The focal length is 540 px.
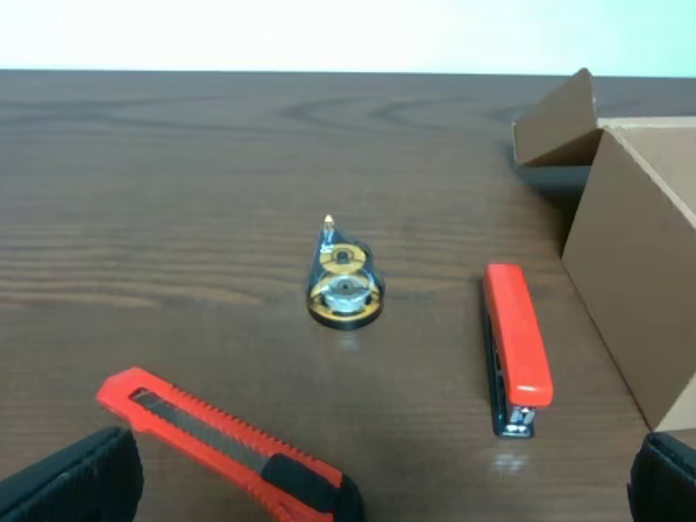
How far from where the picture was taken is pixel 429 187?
0.42m

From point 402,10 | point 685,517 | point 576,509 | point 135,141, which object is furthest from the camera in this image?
point 402,10

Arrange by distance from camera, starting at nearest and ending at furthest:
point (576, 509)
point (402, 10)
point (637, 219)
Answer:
1. point (576, 509)
2. point (637, 219)
3. point (402, 10)

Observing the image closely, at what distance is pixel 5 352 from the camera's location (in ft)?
0.97

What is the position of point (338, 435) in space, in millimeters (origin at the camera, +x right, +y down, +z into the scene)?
(-4, 84, 256)

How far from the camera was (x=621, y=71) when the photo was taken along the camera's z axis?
586 mm

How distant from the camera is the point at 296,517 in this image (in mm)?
217

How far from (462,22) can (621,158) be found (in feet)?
1.13

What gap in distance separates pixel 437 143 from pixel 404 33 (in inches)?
6.45

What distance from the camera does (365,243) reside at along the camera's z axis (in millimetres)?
364

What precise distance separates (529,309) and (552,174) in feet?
0.69

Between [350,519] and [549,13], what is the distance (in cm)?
53.4

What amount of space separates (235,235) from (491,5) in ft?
1.22

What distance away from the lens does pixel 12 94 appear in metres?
0.54

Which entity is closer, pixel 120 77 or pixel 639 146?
pixel 639 146

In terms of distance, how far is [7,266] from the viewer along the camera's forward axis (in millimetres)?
348

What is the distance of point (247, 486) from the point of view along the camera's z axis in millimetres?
228

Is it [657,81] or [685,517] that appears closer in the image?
[685,517]

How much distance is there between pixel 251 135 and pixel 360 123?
0.10 m

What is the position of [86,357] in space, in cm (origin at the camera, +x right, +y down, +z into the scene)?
(-13.9, 5.2, 29.3)

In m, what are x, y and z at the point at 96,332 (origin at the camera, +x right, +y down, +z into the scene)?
(-0.140, 0.040, 0.306)

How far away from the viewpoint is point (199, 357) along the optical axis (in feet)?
0.96

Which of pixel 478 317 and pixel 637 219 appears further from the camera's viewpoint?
pixel 478 317
